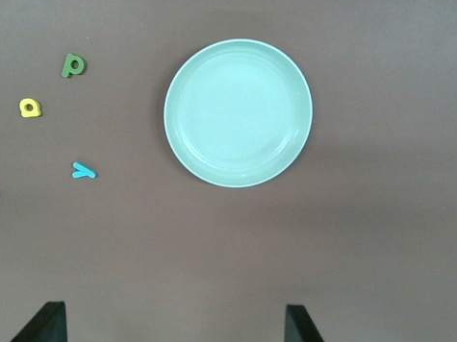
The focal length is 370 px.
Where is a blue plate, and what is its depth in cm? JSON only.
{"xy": [238, 104], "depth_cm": 51.2}
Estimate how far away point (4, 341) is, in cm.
63.3
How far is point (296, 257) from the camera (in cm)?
59.4
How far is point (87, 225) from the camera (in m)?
0.569
